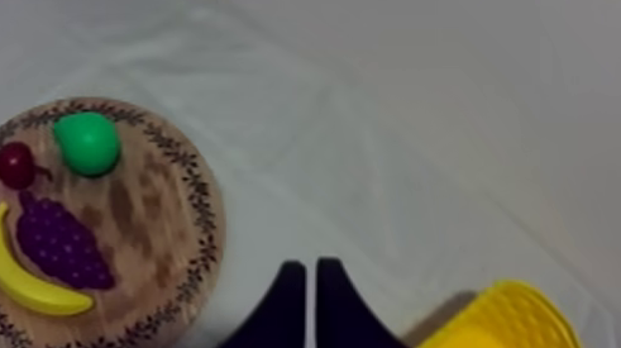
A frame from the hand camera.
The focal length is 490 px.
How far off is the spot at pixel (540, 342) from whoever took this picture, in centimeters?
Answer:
Approx. 45.8 cm
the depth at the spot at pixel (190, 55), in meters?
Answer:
Approx. 0.596 m
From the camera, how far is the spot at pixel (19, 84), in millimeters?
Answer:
Approx. 514 mm
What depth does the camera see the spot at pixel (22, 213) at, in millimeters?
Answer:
Approx. 406 mm
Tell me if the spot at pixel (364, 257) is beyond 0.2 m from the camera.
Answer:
Yes
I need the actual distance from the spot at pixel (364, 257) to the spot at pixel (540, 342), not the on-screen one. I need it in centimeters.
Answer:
Approx. 21.5 cm
